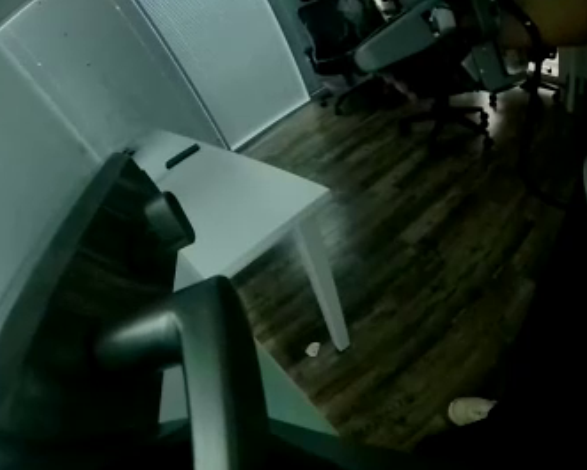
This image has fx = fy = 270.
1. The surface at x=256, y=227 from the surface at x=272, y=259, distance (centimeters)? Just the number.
96.5
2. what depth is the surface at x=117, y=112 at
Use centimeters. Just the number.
202.5
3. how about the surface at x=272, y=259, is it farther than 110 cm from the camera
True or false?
true
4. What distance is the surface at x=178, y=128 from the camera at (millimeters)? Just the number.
2401
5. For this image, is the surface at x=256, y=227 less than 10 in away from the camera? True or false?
false
